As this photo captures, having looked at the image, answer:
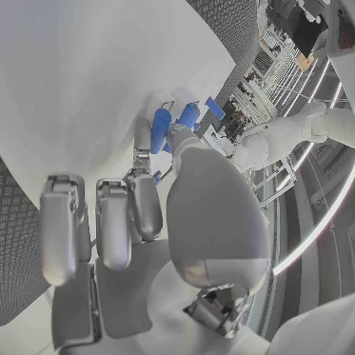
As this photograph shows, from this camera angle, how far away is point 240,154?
37.1 cm

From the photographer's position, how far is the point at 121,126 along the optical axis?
0.093m

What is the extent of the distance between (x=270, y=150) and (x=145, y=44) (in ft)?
1.418

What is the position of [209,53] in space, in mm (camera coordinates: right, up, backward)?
(43, 117, -123)

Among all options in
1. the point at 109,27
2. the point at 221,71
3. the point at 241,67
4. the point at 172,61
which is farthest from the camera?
the point at 241,67

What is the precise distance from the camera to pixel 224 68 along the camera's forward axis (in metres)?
0.203

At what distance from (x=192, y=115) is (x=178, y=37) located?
7.3cm

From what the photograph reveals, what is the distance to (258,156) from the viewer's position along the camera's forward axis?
0.350 meters

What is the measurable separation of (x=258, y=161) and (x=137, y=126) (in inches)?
14.91

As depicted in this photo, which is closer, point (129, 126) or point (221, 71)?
point (129, 126)

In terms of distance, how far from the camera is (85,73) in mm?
42

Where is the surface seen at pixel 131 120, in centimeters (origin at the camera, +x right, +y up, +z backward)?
(-3.8, 3.9, -10.0)

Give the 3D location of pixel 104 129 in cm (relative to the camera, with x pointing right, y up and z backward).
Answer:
(-5.2, 2.7, -7.9)

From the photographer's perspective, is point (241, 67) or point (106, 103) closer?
point (106, 103)

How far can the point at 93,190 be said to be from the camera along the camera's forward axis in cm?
12.1

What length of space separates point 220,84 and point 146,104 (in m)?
0.228

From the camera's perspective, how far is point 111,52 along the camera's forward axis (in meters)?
0.046

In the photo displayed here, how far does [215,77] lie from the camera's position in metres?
0.199

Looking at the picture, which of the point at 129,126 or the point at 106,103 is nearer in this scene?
the point at 106,103

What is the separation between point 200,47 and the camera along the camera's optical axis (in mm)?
100

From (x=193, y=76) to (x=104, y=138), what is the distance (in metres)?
0.117

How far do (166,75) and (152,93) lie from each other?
0.018m

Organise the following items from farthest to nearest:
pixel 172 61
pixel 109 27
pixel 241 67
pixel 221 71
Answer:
1. pixel 241 67
2. pixel 221 71
3. pixel 172 61
4. pixel 109 27
